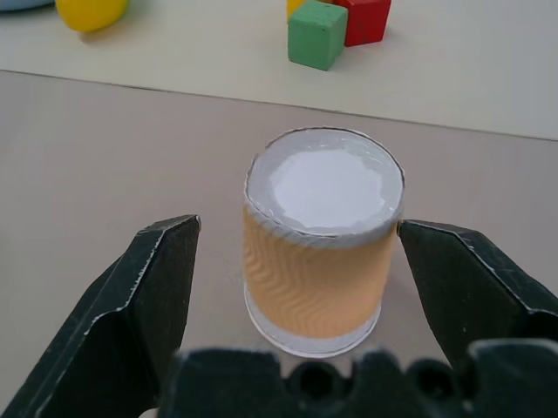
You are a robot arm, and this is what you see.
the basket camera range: Not in the image.
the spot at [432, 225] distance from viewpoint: 8.6 centimeters.
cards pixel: No cards in this image.
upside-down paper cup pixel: [317, 252]
